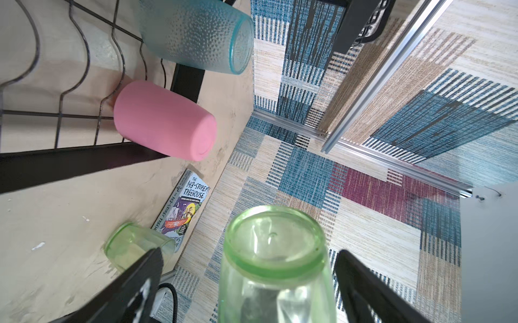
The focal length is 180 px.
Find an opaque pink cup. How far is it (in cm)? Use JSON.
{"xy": [159, 119], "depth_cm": 20.1}
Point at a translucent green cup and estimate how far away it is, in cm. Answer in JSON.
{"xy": [130, 241], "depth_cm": 30.3}
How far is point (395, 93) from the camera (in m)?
0.53
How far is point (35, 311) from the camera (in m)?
0.23
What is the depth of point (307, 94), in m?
0.68
